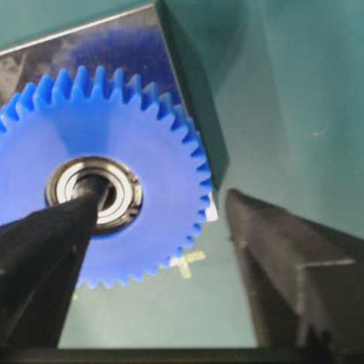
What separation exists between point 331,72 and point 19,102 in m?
0.134

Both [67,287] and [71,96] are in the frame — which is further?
[71,96]

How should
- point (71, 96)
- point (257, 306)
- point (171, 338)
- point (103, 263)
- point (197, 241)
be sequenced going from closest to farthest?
point (257, 306), point (71, 96), point (103, 263), point (197, 241), point (171, 338)

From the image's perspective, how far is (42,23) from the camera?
0.698 ft

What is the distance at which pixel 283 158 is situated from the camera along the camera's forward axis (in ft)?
0.783

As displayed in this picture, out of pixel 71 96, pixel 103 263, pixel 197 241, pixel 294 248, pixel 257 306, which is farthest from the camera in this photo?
pixel 197 241

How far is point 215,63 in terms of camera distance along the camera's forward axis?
0.716 feet

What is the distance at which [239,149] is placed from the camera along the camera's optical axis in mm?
238

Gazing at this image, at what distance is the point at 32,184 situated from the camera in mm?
170

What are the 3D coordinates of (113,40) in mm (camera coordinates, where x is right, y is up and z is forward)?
(-27, 56, 195)

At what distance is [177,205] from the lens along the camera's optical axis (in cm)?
17.6

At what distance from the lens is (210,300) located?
28.4cm

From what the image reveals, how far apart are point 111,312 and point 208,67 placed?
0.159 metres

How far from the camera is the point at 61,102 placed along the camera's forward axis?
15.5 cm

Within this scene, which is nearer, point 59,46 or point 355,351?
point 355,351

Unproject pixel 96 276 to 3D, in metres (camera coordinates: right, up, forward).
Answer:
(-0.033, -0.037, 0.190)

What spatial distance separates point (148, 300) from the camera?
0.287 meters

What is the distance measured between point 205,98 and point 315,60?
0.050m

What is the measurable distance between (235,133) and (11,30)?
0.111 m

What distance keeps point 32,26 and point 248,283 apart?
0.150 metres

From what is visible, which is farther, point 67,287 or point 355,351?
point 67,287

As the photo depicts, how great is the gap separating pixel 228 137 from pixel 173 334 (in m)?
0.134

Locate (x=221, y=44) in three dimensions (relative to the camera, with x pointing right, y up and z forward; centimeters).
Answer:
(1.7, 5.9, 21.4)
